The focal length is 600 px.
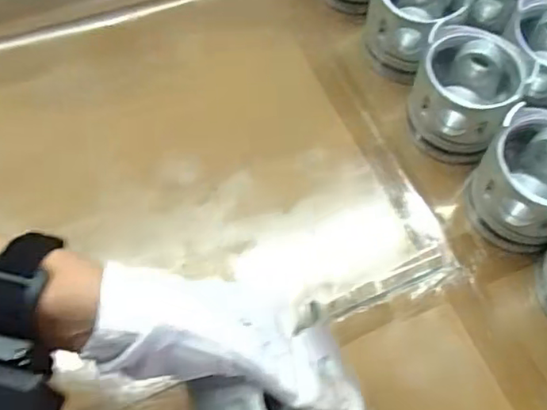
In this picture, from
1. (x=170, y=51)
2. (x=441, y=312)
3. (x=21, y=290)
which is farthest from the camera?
(x=170, y=51)

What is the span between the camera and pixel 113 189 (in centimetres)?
59.1

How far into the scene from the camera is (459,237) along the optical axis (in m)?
0.572

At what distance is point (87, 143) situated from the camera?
61.0 centimetres

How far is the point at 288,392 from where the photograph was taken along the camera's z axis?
324mm

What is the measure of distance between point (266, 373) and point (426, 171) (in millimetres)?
368

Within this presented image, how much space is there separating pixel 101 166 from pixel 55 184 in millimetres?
47

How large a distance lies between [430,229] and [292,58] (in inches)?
10.19

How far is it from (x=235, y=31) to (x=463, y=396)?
46.8 centimetres

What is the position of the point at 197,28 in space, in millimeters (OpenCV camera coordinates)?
(-84, -201, 693)

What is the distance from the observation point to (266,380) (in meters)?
0.321

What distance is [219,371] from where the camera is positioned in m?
0.323

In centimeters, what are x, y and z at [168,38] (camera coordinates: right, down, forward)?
(-11.4, -18.4, 67.4)

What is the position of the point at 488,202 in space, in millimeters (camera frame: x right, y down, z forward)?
(202, -3, 544)

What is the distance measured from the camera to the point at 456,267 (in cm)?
55.3

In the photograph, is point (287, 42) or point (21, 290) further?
point (287, 42)

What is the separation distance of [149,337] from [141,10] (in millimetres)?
503

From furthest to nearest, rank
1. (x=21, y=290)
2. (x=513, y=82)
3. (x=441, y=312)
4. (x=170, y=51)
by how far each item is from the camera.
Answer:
(x=170, y=51)
(x=513, y=82)
(x=441, y=312)
(x=21, y=290)

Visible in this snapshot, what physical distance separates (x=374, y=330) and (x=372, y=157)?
7.33 inches

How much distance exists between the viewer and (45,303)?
12.47 inches

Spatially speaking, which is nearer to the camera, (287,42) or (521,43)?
(521,43)

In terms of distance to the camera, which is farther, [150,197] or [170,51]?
[170,51]

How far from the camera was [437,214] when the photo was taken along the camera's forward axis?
1.954ft
